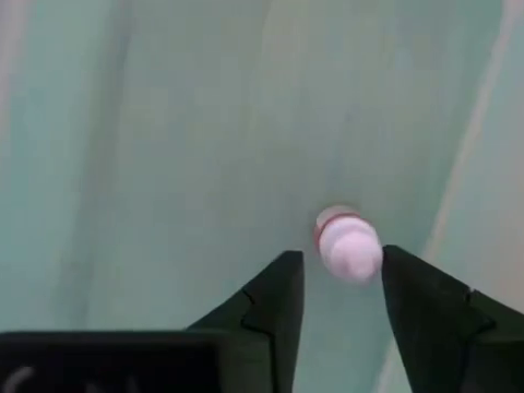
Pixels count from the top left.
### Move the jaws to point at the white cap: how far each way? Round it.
The lateral and vertical move bringing the gripper in line with the white cap is 0cm right and 1cm up.

